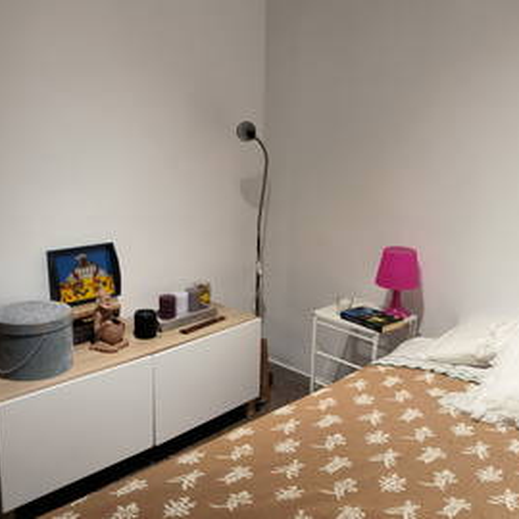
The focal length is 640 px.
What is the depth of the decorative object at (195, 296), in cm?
288.6
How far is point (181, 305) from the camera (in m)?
2.794
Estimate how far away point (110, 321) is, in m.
2.372
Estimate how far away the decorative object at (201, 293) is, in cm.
293.9
